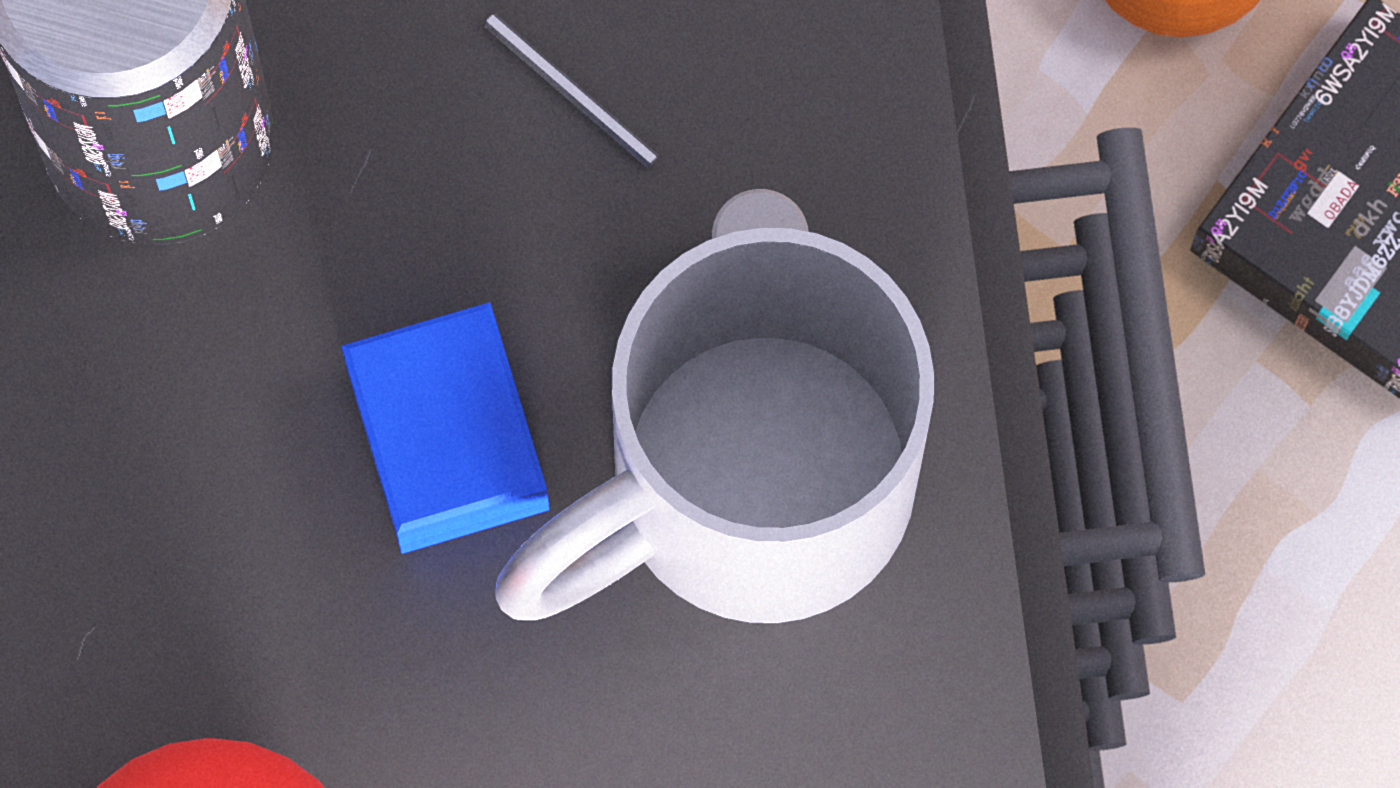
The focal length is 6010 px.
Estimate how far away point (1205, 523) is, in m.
1.785
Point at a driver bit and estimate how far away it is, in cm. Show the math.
Position in the image: (571, 90)
Opposite edges: (488, 18), (654, 162)
Size in the image = √((654 − 488)² + (162 − 18)²) = 220 px
Real size ≈ 5.1 cm
Distance from the camera = focal length × real size ÷ size in the image = 6010 × 5.1 ÷ 220 = 139.3 cm
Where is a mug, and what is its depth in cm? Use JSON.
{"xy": [749, 434], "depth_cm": 135.7}
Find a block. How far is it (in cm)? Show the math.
Position in the image: (446, 427)
Opposite edges: (415, 324), (477, 530)
Size in the image = √((477 − 415)² + (530 − 324)²) = 215 px
Real size ≈ 4.8 cm
Distance from the camera = focal length × real size ÷ size in the image = 6010 × 4.8 ÷ 215 = 134.2 cm
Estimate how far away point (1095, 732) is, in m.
1.637
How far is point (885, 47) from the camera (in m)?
1.381
